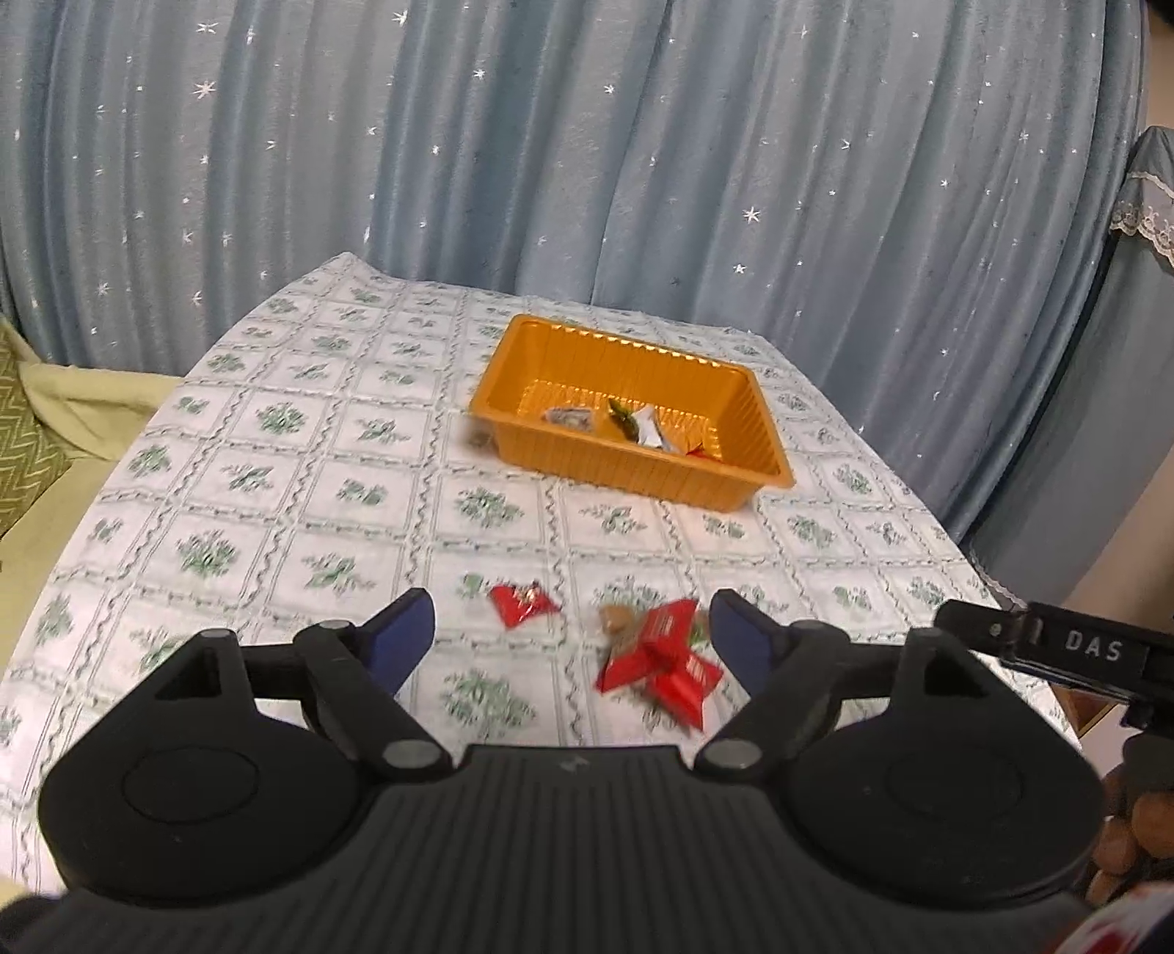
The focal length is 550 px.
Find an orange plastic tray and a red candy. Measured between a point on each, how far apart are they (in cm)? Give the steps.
Orange plastic tray: pixel (544, 362), depth ≈ 59.1 cm
Red candy: pixel (515, 601), depth ≈ 33.8 cm
Offset in the image plane ≈ 19.7 cm
Depth offset = 59.1 - 33.8 = 25.3 cm
Straight-line distance = √(offset in the image plane² + depth offset²) = √(19.7² + 25.3²) = 32.1 cm
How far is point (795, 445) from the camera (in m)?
0.611
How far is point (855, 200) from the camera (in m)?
0.884
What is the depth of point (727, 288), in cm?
92.3
